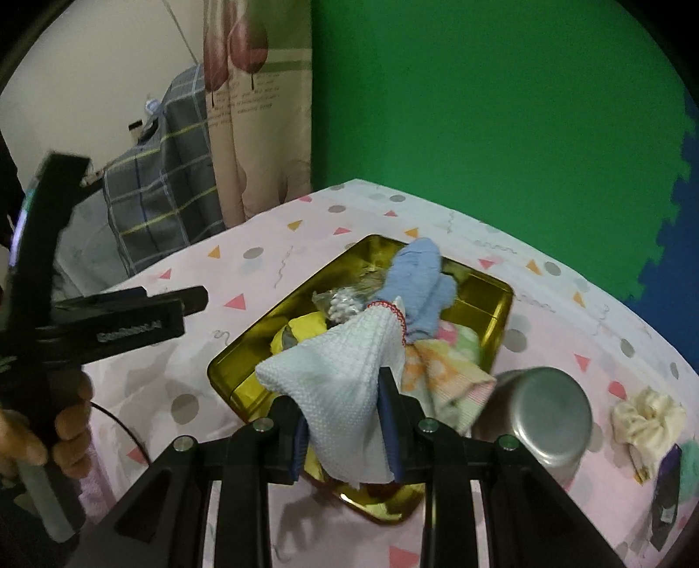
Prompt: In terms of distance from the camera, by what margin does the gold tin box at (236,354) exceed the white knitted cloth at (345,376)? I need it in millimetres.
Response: Roughly 94 mm.

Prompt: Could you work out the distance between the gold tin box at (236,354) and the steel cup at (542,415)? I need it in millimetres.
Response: Roughly 240 mm.

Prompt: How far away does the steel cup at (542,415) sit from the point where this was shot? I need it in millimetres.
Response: Roughly 139 mm.

